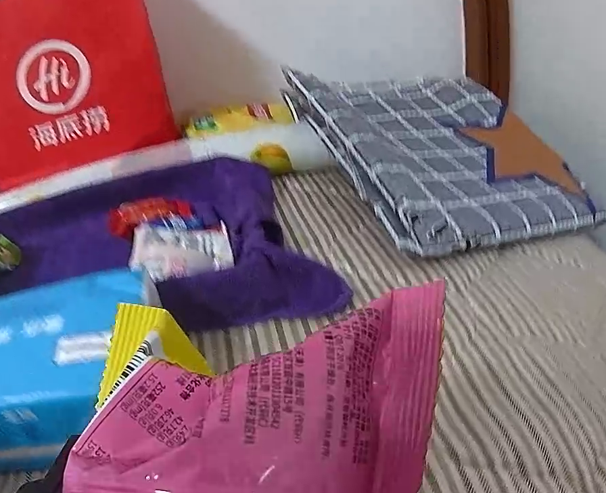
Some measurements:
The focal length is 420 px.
how far between the folded checked cloth @ (441, 149) and point (143, 191)
(Unit: cm) Digits only.
29.7
Of the folded checked cloth @ (441, 149) and point (42, 337), which one is farther from the camera?
folded checked cloth @ (441, 149)
Point (559, 454) — depth in cm? Digits only.
16.0
What is the distance between the camera and point (143, 191) in cm? Digits only.
38.0
